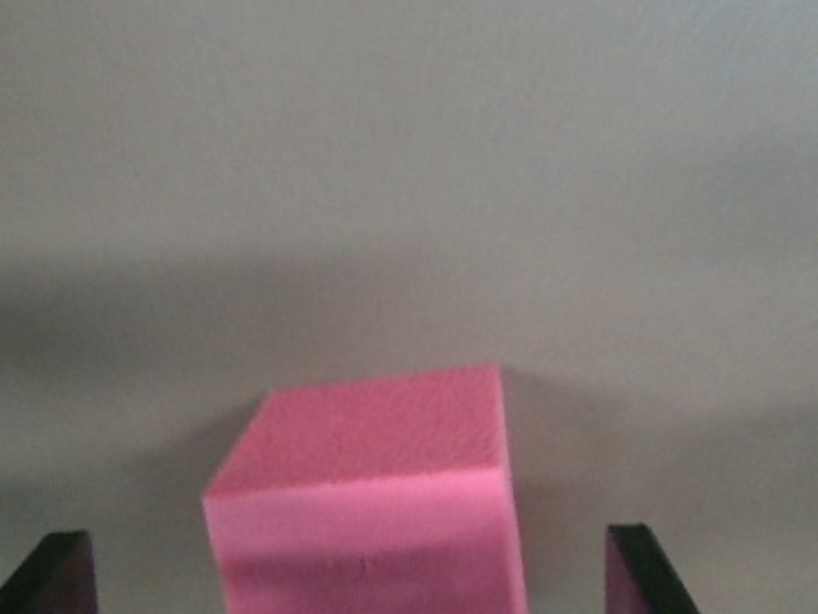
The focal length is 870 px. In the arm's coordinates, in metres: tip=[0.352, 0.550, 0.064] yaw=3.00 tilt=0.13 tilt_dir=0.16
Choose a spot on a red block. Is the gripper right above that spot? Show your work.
Red block: pixel (373, 556)
Going straight down, the gripper lands at: (354, 538)
Offset right in the image ≈ 0.004 m
Offset up in the image ≈ 0.000 m
Image right, in the arm's axes = (cos(yaw), sin(yaw)) = (cos(3.00), sin(3.00)) = (-0.990, 0.141)
Image up, in the arm's axes = (-sin(yaw), cos(yaw)) = (-0.141, -0.990)
Move = offset right × image right + offset up × image up = 0.004 × (-0.990, 0.141) + 0.000 × (-0.141, -0.990) = (-0.004, 0.001) m
Goal = tip + move = (0.352, 0.550) + (-0.004, 0.001) = (0.348, 0.551) m
Distance to move = √((-0.004)² + 0.001²) = 0.004 m
Lined up (within 0.02 m)? 0.004 < 0.02, so yes
